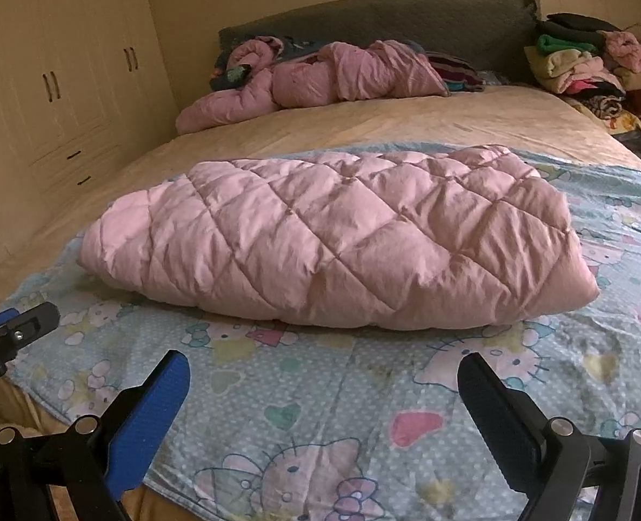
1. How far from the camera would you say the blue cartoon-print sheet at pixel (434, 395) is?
20 centimetres
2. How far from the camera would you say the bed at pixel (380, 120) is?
92 centimetres
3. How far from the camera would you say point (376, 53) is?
119 centimetres
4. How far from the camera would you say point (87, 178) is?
186 centimetres
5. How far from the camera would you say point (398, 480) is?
15 centimetres
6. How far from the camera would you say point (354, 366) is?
23 centimetres
